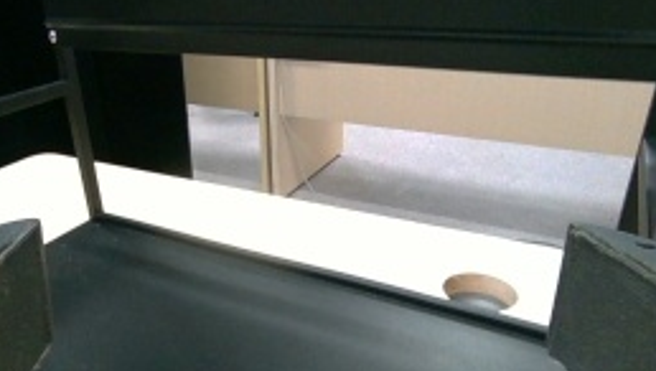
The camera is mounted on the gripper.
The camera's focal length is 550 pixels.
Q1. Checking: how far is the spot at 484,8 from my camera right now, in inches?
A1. 9

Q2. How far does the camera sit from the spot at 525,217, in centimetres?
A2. 171

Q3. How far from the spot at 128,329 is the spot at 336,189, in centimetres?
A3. 159

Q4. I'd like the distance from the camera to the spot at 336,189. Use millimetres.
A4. 1885

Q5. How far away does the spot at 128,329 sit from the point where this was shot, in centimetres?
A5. 30

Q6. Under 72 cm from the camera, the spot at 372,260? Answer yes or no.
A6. yes

